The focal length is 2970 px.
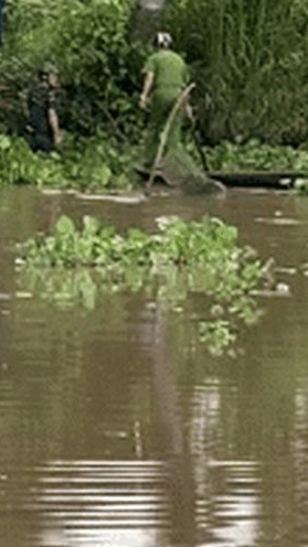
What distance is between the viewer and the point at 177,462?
33.0 ft

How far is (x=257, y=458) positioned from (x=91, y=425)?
930mm

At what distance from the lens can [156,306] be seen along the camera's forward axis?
15.7m

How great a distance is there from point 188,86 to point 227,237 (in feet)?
29.0

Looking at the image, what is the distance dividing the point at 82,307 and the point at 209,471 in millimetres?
5703

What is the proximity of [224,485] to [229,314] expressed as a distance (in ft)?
18.5

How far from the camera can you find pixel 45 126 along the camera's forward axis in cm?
2958

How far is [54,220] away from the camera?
2225 centimetres

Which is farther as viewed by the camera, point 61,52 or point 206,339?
point 61,52

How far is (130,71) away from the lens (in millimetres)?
30959

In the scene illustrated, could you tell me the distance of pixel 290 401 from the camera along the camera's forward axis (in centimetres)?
1173

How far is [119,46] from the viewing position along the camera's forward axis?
31.1 metres

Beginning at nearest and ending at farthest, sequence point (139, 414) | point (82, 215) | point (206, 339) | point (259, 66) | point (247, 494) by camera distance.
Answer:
point (247, 494) < point (139, 414) < point (206, 339) < point (82, 215) < point (259, 66)

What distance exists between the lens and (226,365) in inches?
510

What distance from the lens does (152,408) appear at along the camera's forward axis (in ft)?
37.5

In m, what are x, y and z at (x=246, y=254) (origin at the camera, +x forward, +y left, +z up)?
(17.98, -0.56, 0.12)

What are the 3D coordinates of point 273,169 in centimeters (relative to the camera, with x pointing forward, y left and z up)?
(2869, -115, 100)

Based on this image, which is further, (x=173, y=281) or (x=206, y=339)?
(x=173, y=281)

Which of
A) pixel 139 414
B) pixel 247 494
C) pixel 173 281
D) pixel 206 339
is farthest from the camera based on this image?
pixel 173 281

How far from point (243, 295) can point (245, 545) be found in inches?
307

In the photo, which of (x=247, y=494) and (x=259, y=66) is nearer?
(x=247, y=494)

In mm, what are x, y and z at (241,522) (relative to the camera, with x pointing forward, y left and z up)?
(8848, -260, -742)

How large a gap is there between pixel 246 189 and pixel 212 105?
4107 millimetres
